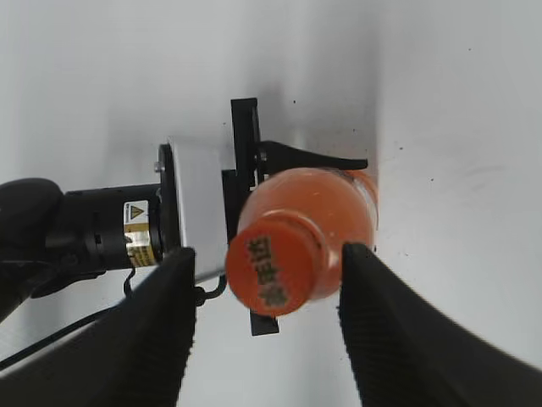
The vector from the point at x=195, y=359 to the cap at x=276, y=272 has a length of 32.9 centimetres.
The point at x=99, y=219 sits 25.3 centimetres from the camera.
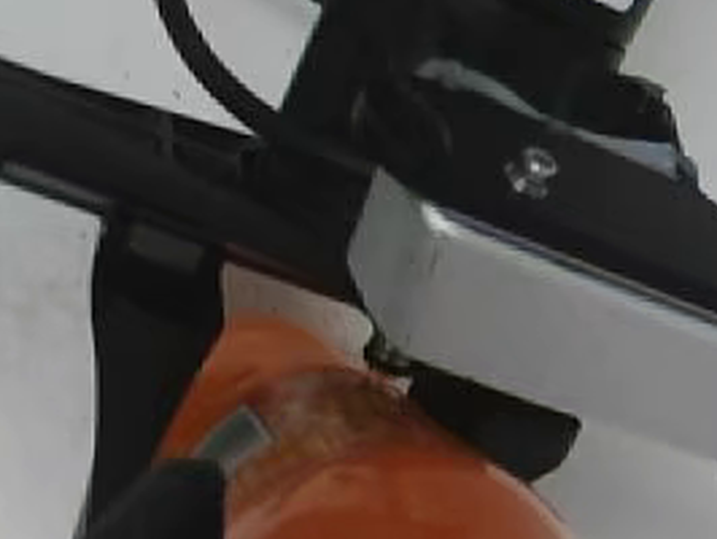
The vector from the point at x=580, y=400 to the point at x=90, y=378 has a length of 19.2 centimetres.
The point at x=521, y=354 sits 17.2 centimetres from the camera.
